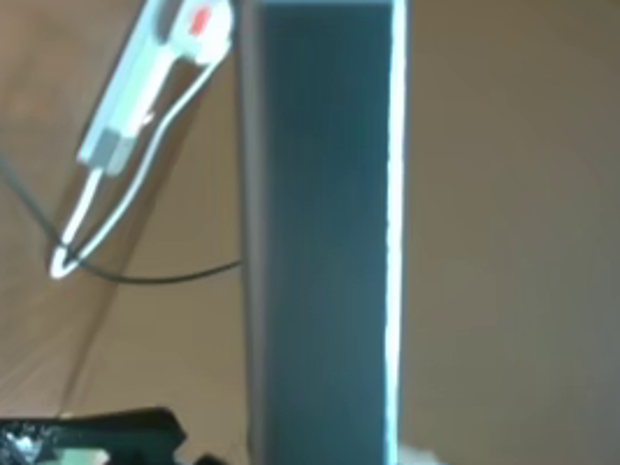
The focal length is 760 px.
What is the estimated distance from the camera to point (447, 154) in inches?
36.97

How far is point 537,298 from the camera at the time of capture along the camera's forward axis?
97.3 cm

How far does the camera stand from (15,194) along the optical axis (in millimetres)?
451

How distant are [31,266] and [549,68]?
26.04 inches

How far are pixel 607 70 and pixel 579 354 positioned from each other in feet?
1.215

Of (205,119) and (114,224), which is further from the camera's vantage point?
(205,119)

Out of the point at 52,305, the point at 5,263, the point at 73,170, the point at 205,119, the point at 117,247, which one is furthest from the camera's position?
the point at 205,119

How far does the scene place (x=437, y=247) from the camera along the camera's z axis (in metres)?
0.957

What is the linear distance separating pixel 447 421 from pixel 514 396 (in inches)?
3.79

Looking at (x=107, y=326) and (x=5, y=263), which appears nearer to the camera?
(x=5, y=263)

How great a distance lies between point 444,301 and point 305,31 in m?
0.940

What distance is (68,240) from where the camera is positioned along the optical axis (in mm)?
596

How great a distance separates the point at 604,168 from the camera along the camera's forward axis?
948 mm

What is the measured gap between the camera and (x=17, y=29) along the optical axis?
354mm

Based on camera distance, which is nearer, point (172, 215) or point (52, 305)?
point (52, 305)

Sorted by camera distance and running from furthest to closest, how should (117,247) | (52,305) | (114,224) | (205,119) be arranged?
(205,119), (117,247), (114,224), (52,305)

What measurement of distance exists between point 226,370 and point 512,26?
0.567m

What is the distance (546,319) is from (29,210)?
70.5cm

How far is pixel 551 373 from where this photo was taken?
99.1 cm

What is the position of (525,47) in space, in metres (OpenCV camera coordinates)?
(0.267, -0.228, 0.918)

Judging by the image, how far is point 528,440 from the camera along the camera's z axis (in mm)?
1005

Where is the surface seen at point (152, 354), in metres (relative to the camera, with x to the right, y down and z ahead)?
(-0.203, 0.158, 0.985)

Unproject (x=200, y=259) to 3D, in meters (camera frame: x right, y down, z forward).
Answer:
(-0.138, 0.034, 0.970)
